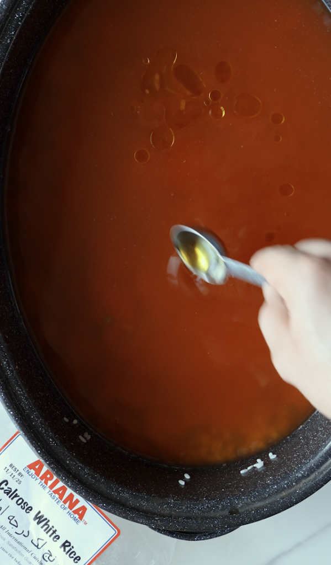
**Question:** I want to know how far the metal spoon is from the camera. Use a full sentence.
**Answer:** From the viewpoint of this photo, the metal spoon is 58 cm away.

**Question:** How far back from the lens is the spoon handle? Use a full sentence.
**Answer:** Looking through the camera, the spoon handle is about 55 cm away.

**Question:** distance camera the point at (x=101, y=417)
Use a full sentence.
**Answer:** From the lens, the point at (x=101, y=417) is about 63 cm away.

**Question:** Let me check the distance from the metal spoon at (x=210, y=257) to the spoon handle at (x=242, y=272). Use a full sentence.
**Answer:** The direct distance between the metal spoon at (x=210, y=257) and the spoon handle at (x=242, y=272) works out to 4 cm.

